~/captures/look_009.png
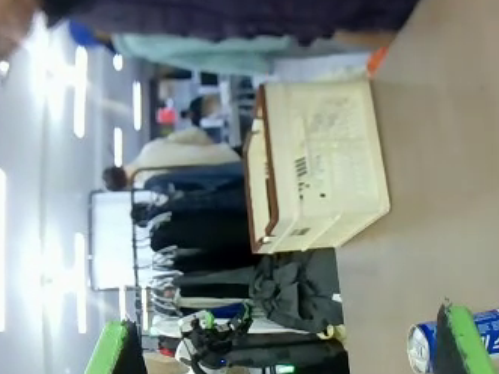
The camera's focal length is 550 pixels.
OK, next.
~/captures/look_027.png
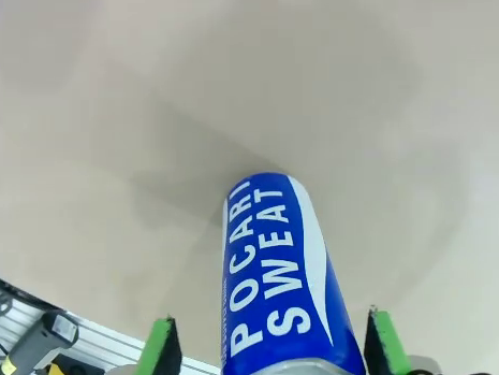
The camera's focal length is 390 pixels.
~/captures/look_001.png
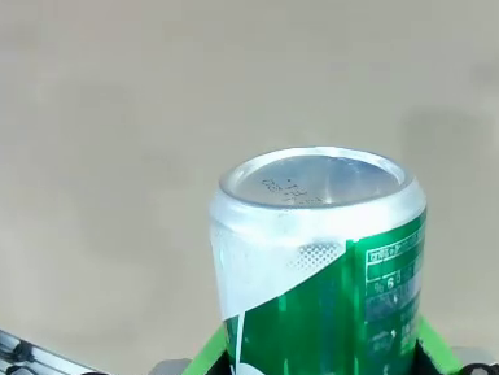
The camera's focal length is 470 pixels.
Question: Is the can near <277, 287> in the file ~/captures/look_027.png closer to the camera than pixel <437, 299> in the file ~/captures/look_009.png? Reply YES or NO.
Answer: YES

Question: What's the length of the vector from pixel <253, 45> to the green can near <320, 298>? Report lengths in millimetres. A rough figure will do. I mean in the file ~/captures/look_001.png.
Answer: 246 mm

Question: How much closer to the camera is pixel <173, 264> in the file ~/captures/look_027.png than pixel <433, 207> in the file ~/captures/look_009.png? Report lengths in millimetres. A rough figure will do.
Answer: 506 mm

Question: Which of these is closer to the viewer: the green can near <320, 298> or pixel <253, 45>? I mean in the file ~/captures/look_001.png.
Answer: the green can near <320, 298>

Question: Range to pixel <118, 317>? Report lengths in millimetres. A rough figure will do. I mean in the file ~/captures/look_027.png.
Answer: 258 mm

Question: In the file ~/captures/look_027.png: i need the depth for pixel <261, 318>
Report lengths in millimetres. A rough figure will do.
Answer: 115 mm

